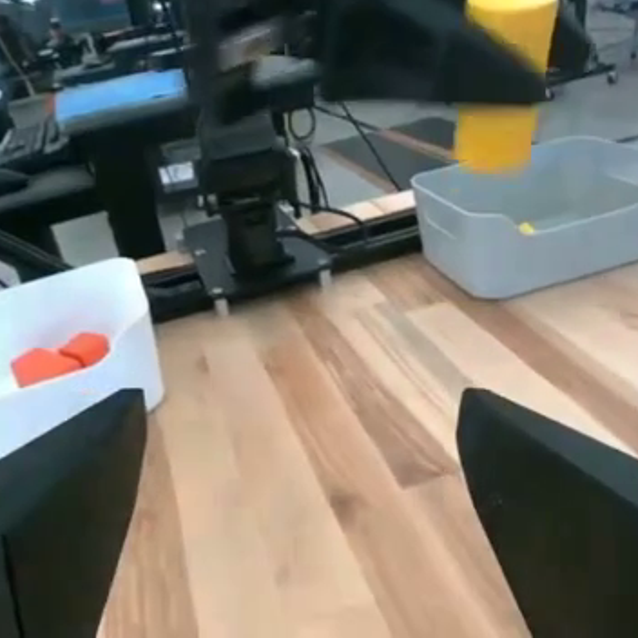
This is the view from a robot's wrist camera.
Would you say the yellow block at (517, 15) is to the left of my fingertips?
no

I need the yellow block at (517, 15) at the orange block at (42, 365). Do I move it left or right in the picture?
left

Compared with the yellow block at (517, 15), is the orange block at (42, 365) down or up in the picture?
down

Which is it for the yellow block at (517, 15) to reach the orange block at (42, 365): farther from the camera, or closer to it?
farther

